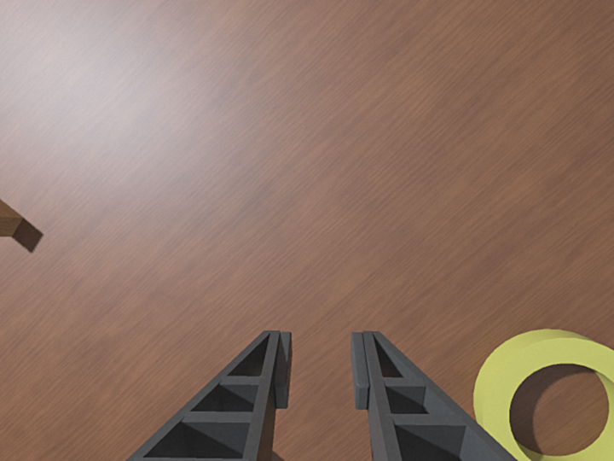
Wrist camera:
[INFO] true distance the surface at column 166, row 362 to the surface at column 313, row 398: 0.127 m
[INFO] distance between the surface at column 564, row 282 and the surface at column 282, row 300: 0.211 m
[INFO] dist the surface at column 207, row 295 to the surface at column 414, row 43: 0.259 m
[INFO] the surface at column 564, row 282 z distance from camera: 0.291 m
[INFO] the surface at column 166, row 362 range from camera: 0.336 m
